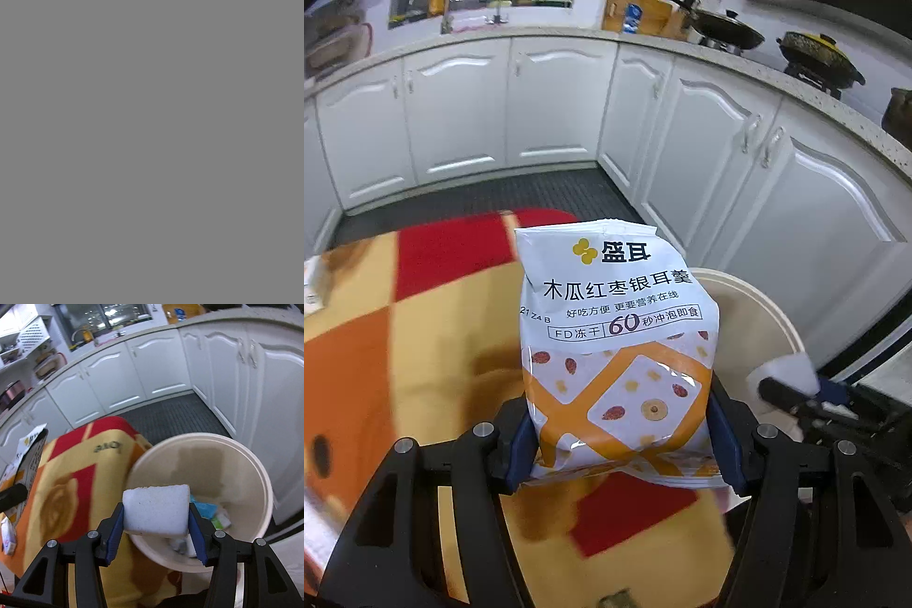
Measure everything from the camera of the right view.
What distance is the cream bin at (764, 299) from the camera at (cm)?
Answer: It's 37.8 cm away.
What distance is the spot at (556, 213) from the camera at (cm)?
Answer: It's 31.1 cm away.
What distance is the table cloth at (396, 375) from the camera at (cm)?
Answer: It's 16.8 cm away.
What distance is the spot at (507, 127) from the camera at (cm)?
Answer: It's 104.5 cm away.
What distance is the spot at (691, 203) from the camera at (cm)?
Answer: It's 80.8 cm away.
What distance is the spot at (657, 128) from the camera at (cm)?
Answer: It's 85.1 cm away.
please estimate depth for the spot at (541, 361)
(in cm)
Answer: Around 9.4 cm.
